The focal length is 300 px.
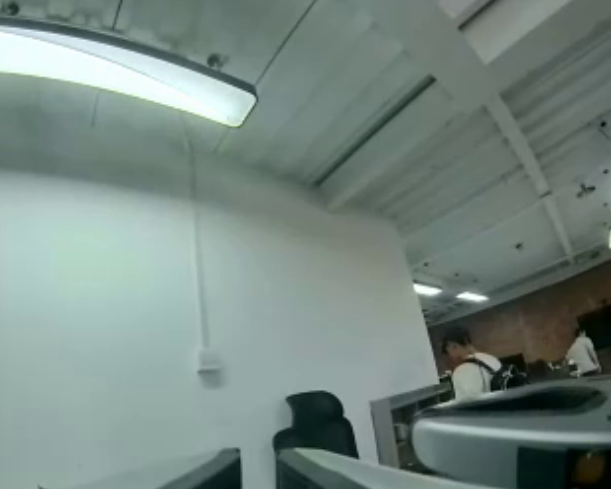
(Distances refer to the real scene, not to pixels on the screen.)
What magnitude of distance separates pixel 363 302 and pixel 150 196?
57.97 inches

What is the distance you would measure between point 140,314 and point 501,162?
9.573ft

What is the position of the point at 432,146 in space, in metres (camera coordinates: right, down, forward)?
(0.949, -0.750, 2.213)

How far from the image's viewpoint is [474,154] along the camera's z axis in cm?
233.7

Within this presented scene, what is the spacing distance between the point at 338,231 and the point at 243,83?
1302 millimetres

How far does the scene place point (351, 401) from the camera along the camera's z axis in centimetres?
151.2

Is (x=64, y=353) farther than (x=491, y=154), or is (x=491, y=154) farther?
(x=491, y=154)

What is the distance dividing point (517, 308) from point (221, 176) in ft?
21.008

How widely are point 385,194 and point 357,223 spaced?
39.9cm

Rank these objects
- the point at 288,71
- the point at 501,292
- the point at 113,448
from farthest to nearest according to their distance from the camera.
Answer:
the point at 501,292 → the point at 288,71 → the point at 113,448

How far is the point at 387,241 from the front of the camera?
2.678m

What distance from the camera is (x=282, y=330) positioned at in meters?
1.449

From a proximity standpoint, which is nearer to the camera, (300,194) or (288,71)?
(288,71)

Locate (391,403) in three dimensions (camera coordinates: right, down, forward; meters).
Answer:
(0.515, 0.882, 1.520)

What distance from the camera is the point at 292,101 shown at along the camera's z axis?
164.6cm

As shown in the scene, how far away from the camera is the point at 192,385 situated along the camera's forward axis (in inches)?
40.23

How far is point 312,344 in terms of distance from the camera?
1531 millimetres

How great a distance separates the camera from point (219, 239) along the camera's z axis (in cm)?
148.7

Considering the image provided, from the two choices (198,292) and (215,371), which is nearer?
(215,371)

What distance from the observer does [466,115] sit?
78.18 inches

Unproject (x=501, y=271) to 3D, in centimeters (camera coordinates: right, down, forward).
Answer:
(352.6, 34.3, 496.3)

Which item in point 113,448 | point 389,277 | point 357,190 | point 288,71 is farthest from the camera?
point 389,277

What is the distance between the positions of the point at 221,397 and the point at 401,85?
1882 millimetres
